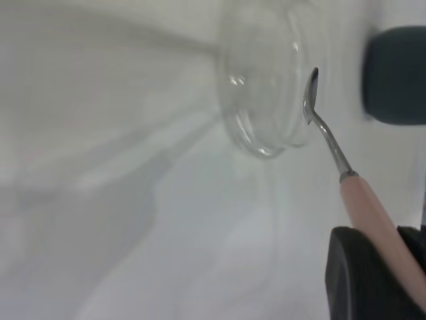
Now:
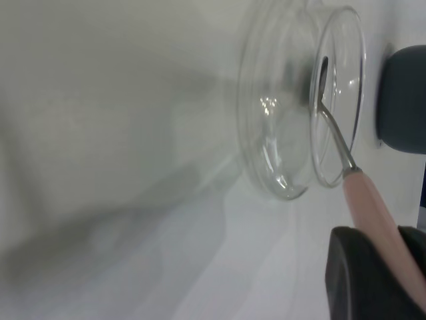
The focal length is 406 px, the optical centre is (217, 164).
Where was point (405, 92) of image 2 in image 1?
[386, 68]
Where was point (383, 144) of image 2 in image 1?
[371, 118]
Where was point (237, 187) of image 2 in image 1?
[214, 150]
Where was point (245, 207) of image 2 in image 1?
[224, 166]
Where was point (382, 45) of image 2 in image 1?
[364, 26]
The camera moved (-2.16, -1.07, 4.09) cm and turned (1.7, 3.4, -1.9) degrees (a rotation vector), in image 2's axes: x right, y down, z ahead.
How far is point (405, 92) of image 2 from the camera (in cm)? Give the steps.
In image 1: (386, 68)
Lens distortion: small
Corrected for the turn = (386, 68) rotated by (-1.7, -3.4, 1.9) degrees = (360, 88)
Parallax in x = 360 - 405 = -45 px
Pixels from centre = 360 - 217 = 143 px
Depth = (focal length * move right - pixels from centre * move ahead) / parallax = (406 * (-2.16) - 143 * 4.09) / (-45) = (-876.96 - 584.87) / (-45) = -1461.83 / (-45) = 32.5 cm
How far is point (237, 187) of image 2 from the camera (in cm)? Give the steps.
In image 1: (214, 150)
Lens distortion: small
Corrected for the turn = (214, 150) rotated by (-1.7, -3.4, 1.9) degrees = (190, 162)
Parallax in x = 190 - 237 = -47 px
Pixels from centre = 190 - 217 = -27 px
Depth = (focal length * move right - pixels from centre * move ahead) / parallax = (406 * (-2.16) - (-27) * 4.09) / (-47) = (-876.96 - (-110.43)) / (-47) = -766.53 / (-47) = 16.3 cm
